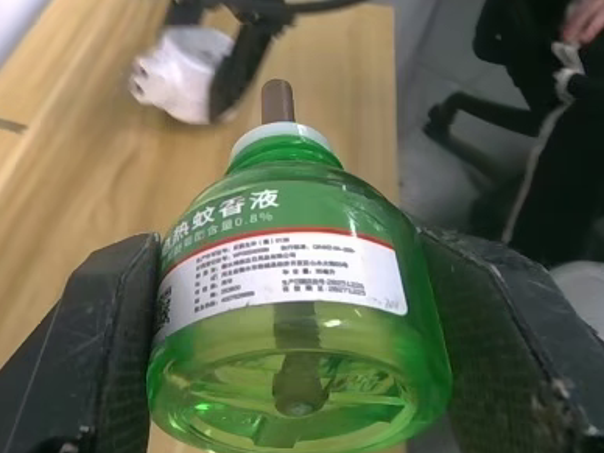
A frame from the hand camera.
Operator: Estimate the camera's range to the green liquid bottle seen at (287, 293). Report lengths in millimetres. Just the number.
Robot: 73
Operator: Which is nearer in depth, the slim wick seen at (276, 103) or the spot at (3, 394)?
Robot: spot at (3, 394)
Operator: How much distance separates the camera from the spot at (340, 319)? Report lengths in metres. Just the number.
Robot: 0.073
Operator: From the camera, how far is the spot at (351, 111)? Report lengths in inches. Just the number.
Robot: 18.5
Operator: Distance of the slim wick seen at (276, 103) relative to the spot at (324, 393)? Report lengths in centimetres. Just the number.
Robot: 6.4
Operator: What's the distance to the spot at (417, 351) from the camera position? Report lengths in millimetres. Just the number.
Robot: 78
